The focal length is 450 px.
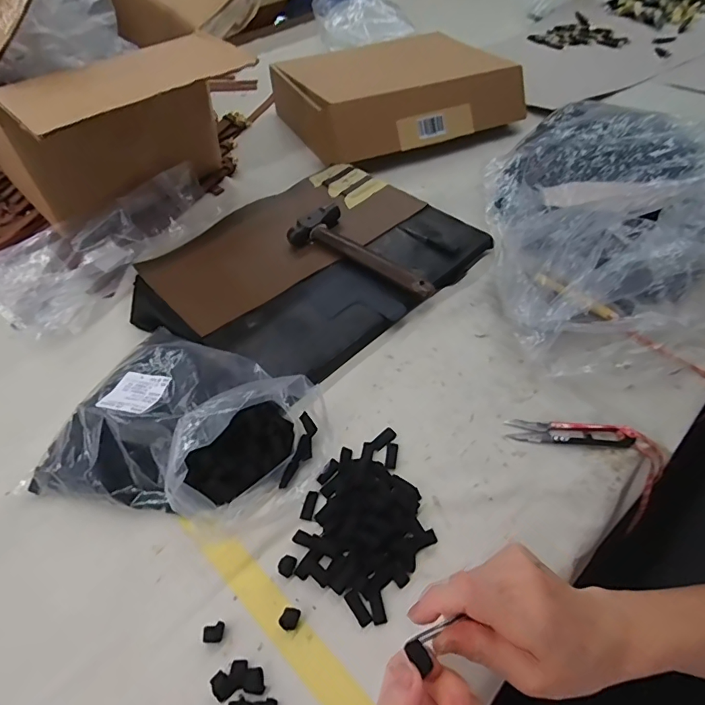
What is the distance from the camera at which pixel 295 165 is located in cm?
75.4

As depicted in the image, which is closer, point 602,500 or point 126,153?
point 602,500

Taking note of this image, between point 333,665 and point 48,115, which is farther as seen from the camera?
point 48,115

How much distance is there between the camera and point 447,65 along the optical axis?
847 mm

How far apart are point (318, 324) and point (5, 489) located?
319mm

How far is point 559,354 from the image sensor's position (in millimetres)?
464

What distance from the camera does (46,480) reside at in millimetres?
371

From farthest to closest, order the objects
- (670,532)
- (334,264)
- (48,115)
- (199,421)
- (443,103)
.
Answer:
(670,532), (443,103), (334,264), (48,115), (199,421)

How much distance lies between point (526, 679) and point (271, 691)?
0.532ft

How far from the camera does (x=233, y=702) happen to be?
287 millimetres

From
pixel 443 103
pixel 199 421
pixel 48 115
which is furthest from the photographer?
pixel 443 103

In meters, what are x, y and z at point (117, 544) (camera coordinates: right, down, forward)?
(-0.189, 0.154, 0.360)

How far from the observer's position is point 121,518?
0.369 meters

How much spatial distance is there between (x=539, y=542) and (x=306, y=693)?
19.9 centimetres

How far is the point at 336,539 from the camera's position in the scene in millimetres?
341

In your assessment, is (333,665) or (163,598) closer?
(333,665)

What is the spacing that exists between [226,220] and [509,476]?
0.476 metres

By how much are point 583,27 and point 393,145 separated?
0.949 metres

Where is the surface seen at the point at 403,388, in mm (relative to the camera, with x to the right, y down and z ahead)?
(50, 35, 439)

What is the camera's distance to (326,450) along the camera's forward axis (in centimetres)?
37.5

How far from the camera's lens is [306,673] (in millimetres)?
298

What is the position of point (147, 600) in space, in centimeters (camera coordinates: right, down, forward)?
(-15.3, 18.5, 33.4)

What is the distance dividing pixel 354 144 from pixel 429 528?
0.567 m
